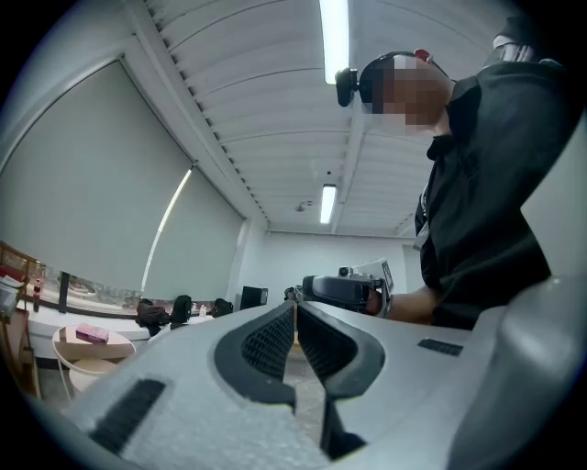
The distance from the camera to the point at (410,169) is 166.9 cm.
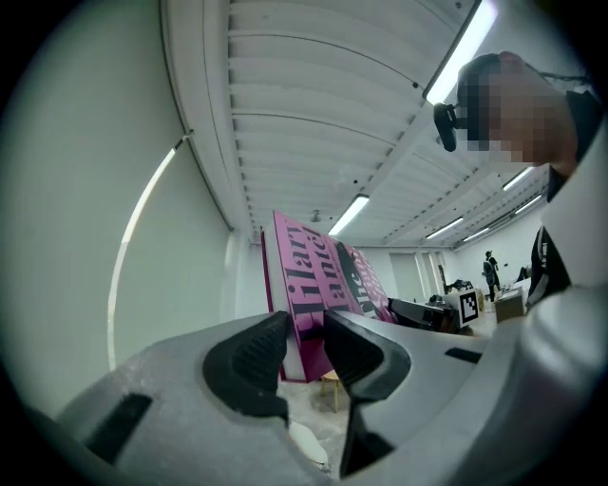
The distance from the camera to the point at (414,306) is 19.3 cm.
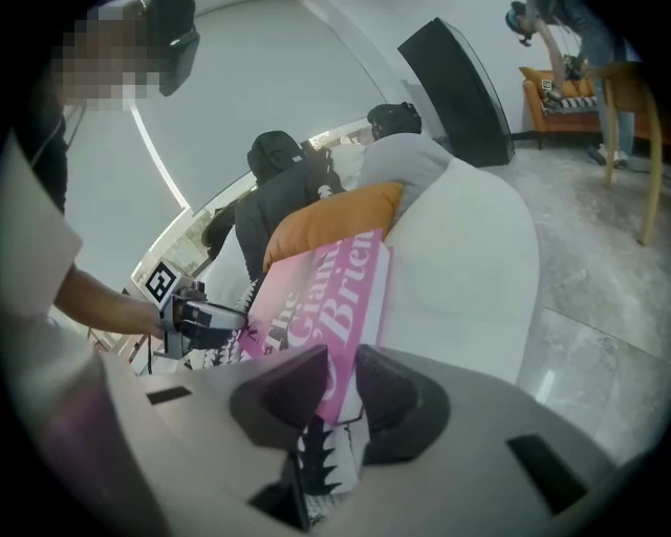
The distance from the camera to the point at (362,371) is 8.8 cm.
